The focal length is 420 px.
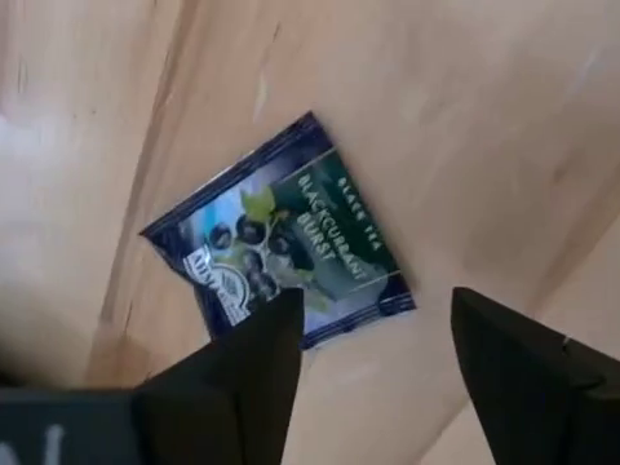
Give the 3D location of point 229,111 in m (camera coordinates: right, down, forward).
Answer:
(-0.025, -0.038, 0.135)

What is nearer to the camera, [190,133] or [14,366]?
[190,133]

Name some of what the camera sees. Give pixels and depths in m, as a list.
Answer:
- dark navy tea packet [280, 252]: 0.138 m

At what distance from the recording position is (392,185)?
0.401 ft

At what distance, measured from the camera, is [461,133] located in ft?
0.366

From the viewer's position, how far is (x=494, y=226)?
11.5 cm

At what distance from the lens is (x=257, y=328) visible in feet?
0.267

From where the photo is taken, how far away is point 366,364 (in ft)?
0.466

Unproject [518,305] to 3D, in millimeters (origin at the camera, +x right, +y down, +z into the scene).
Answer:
(61, 21, 118)

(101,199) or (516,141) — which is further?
(101,199)

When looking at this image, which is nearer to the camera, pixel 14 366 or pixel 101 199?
pixel 101 199

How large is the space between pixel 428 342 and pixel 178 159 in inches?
4.07

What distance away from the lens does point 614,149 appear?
0.099 meters

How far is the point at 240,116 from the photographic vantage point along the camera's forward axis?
0.440 feet

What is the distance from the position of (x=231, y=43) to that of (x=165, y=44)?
2.4 centimetres

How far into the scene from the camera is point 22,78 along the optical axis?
162 mm

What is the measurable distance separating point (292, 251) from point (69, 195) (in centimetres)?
9.7

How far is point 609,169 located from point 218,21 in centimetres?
11.7
